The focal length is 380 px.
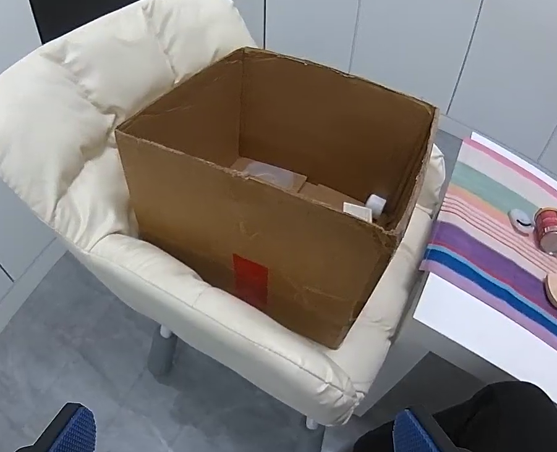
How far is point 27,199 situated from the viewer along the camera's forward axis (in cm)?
37.5

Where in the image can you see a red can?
(549, 230)

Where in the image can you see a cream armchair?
(73, 145)

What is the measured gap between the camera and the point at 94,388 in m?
0.79

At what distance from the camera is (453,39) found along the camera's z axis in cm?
133.1

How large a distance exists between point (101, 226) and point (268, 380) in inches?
10.69

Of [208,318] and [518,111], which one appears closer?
[208,318]

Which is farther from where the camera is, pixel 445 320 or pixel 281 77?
pixel 281 77

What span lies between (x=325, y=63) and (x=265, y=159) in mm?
1261

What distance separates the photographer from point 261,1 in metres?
1.58

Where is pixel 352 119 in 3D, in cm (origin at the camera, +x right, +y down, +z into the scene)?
(11.2, -16.3, 55.2)

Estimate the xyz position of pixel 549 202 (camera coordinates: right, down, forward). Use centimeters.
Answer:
(58.3, -8.4, 66.8)

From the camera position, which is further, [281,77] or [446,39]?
[446,39]

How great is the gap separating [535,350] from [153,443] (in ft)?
2.59

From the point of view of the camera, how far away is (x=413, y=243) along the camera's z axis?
1.979 feet

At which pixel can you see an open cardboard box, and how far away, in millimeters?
(277,230), 361 millimeters

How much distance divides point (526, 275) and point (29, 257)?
1.19 m

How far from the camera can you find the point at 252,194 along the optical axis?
34.3cm

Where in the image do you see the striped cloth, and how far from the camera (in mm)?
(511, 280), 519 mm

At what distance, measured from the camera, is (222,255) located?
43.1 cm

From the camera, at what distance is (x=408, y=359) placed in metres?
0.53
